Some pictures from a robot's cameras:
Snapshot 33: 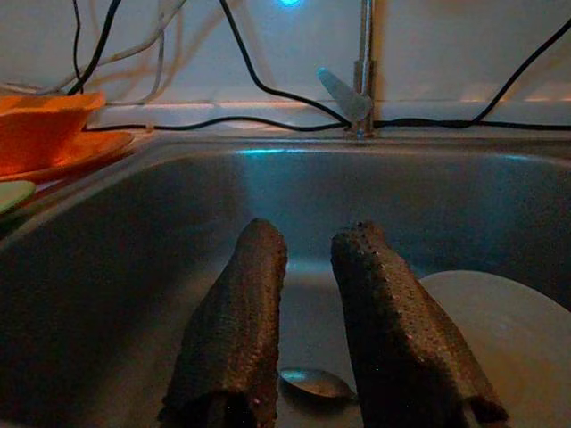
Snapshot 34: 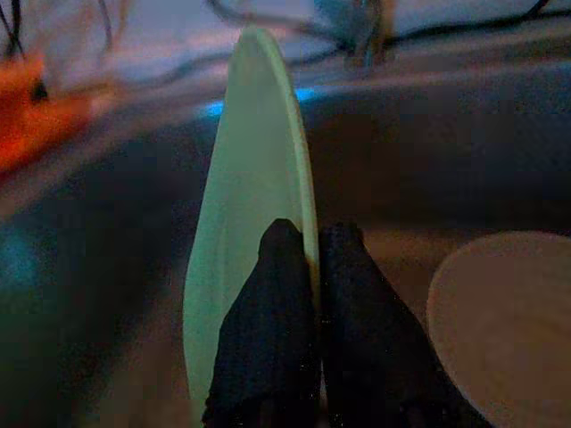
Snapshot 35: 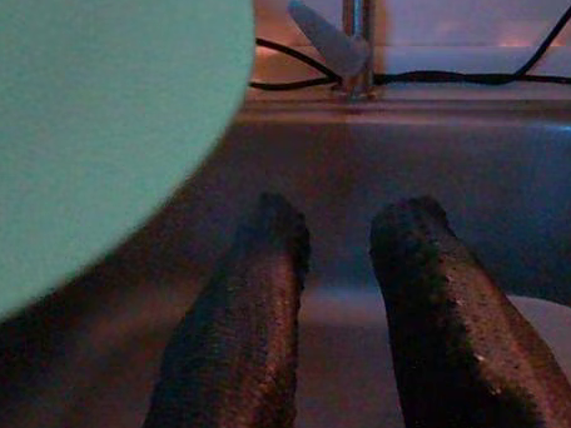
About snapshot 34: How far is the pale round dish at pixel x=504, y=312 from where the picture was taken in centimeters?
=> The distance from the camera to the pale round dish at pixel x=504, y=312 is 29.1 cm.
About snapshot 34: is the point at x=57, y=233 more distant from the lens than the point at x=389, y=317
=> Yes.
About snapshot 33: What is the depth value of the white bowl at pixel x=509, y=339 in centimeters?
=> The white bowl at pixel x=509, y=339 sits 32.5 cm from the camera.
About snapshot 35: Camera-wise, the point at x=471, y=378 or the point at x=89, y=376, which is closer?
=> Weighing the point at x=471, y=378 against the point at x=89, y=376 for camera distance, the nearer is the point at x=471, y=378.
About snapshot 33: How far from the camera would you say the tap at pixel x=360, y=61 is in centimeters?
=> Relative to the camera, the tap at pixel x=360, y=61 sits at a depth of 41.9 cm.
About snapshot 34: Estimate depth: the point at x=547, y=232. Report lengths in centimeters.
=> Looking through the camera, the point at x=547, y=232 is about 34.4 cm away.
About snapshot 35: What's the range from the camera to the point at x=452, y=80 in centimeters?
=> Looking through the camera, the point at x=452, y=80 is about 46.4 cm away.
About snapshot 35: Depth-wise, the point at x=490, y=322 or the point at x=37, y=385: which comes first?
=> Out of the point at x=490, y=322 and the point at x=37, y=385, closest to the camera is the point at x=490, y=322.
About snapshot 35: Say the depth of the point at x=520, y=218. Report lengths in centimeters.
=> Along the camera's viewing axis, the point at x=520, y=218 is 39.5 cm out.
